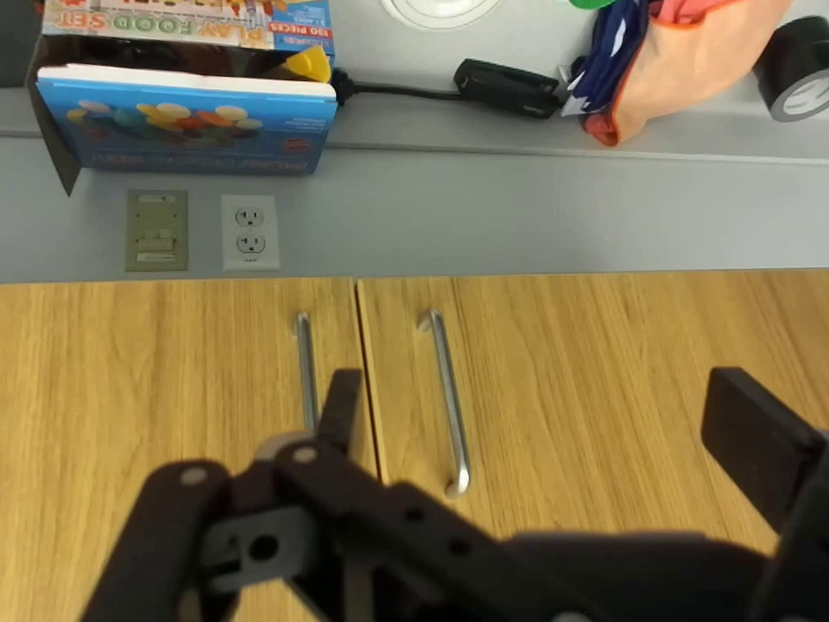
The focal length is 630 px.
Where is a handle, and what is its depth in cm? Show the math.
Location: (433, 318)
Endpoints: (430, 309), (460, 495)
Apparent size = √((460 - 430)² + (495 - 309)²) = 188 px
Physical size ≈ 10.6 cm
Distance from the camera = focal length × physical size / apparent size = 630 × 10.6 / 188 = 35.5 cm
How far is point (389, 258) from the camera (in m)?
0.842
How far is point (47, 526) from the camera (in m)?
0.298
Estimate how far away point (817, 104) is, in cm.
97.6
